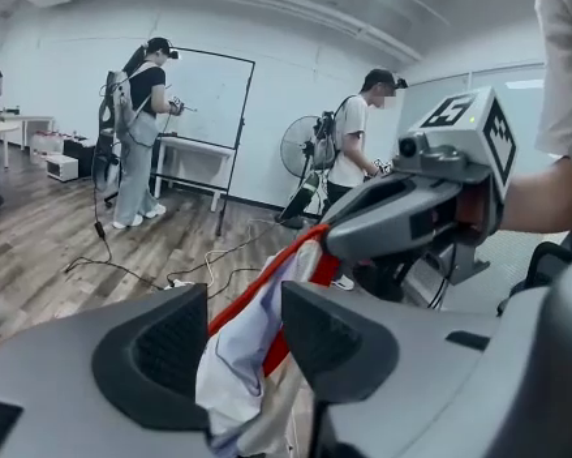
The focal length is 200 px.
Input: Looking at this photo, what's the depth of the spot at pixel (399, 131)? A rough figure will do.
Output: approx. 102 in
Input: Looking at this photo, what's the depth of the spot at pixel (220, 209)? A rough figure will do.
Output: approx. 95 in
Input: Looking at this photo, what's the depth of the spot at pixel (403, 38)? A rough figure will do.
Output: approx. 81 in
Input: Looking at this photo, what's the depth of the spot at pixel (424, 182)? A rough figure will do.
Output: approx. 6 in
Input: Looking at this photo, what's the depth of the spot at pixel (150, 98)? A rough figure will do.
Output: approx. 37 in
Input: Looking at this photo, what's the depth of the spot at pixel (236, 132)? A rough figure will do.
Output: approx. 67 in
